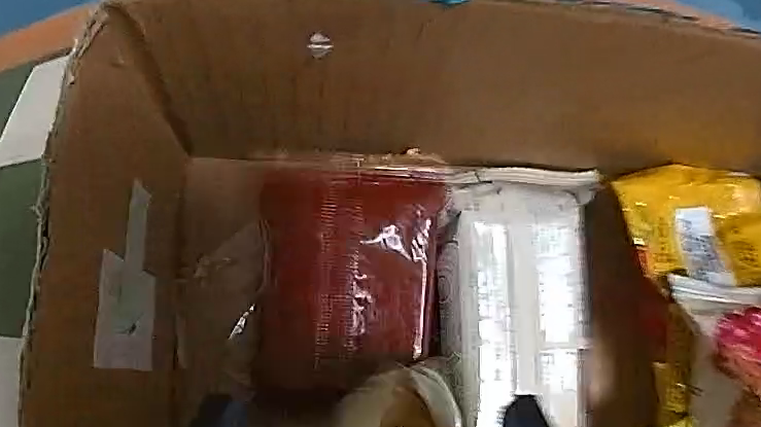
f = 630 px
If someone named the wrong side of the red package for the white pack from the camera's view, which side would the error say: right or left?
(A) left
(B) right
(A)

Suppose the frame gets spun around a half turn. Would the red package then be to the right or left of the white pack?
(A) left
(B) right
(B)

